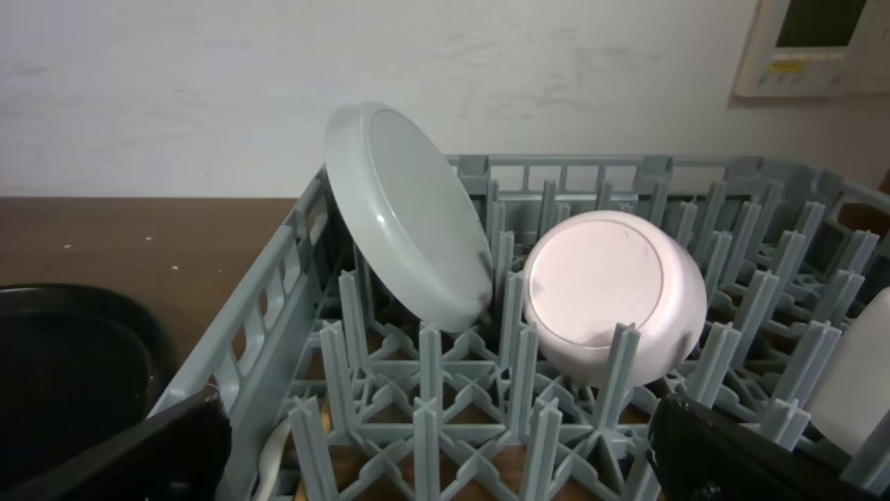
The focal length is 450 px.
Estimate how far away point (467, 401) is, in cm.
30.0
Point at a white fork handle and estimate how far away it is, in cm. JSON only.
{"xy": [274, 458], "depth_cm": 25.4}
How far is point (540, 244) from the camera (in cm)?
31.0
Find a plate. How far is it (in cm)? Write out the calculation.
Location: (410, 209)
Endpoints: (347, 108), (472, 322)
Size in the image = √((472 − 347)² + (322 − 108)²) = 248 px
Physical size ≈ 16.4 cm
Distance from the camera = focal length × physical size ÷ size in the image = 450 × 16.4 ÷ 248 = 29.8 cm
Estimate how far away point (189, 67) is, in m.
0.560
